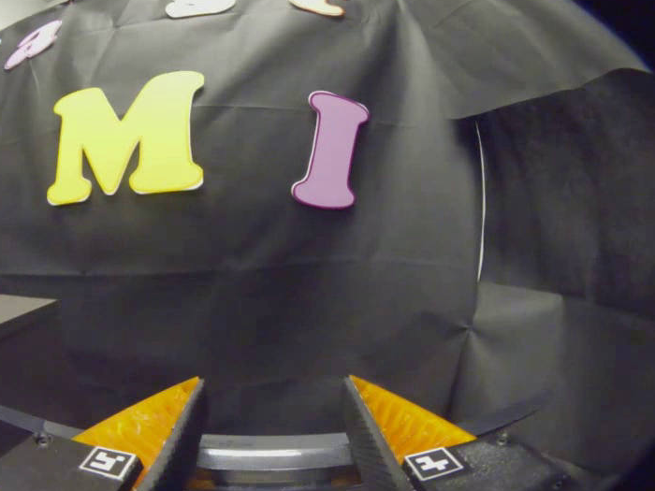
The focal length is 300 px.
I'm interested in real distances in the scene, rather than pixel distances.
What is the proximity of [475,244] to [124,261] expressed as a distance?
759 mm

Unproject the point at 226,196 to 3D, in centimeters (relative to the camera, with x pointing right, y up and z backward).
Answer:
(-19.5, 11.3, -56.6)

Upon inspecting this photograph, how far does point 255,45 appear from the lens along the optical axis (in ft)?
1.748

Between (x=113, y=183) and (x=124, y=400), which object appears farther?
(x=124, y=400)

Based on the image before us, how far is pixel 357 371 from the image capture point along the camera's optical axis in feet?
2.313

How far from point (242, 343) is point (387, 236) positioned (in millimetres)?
434

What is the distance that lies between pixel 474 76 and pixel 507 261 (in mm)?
462

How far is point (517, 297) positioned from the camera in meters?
0.531

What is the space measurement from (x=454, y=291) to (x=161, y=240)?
638 millimetres

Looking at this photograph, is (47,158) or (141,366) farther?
(141,366)

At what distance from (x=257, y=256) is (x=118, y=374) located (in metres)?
0.501

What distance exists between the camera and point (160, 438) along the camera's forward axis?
0.069 meters

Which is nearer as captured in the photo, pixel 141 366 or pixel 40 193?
pixel 40 193

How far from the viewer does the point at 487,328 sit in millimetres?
583

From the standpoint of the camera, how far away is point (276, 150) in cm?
58.2

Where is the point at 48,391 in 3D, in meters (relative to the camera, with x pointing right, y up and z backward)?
(-0.277, -0.168, -0.165)

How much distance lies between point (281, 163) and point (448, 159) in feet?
1.244

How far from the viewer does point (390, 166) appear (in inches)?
26.15

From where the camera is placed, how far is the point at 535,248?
19.73 inches

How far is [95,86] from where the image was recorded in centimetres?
42.7

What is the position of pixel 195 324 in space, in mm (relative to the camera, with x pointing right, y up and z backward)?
(-286, -196, -593)
